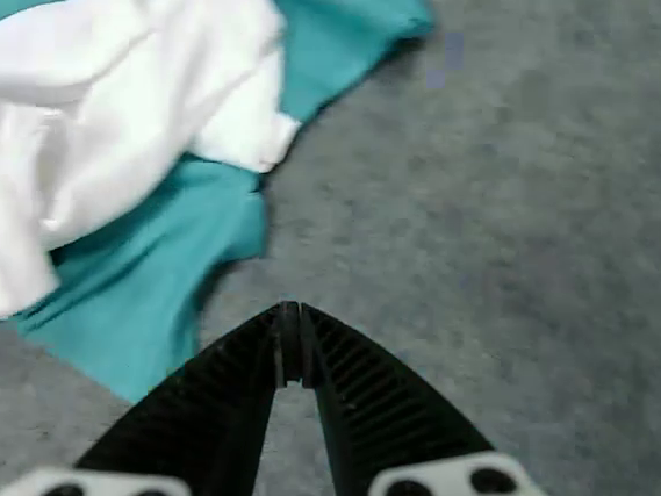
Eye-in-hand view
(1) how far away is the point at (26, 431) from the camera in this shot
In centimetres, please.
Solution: 28.0
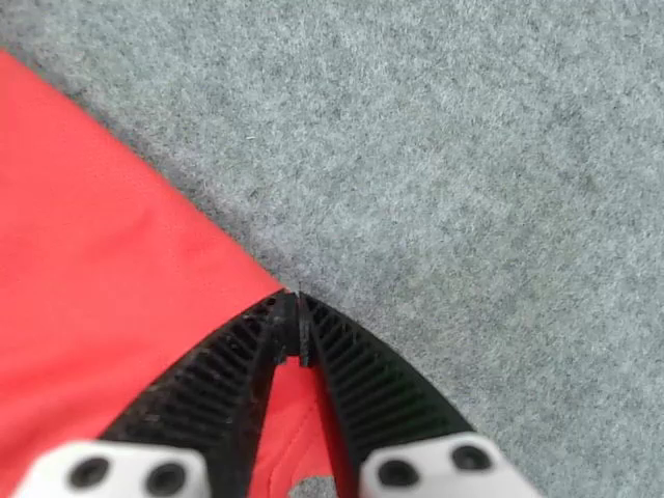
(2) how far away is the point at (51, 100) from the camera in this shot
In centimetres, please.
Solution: 14.9
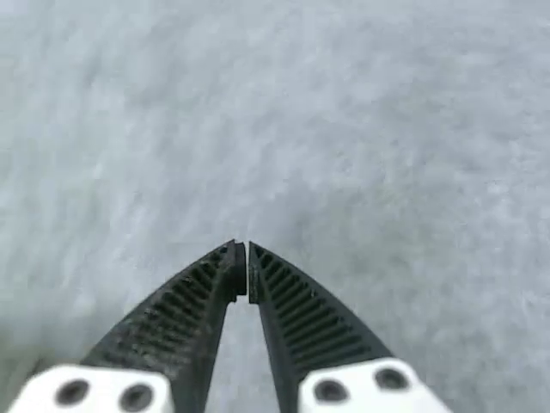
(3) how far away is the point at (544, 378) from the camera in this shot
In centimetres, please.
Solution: 18.9
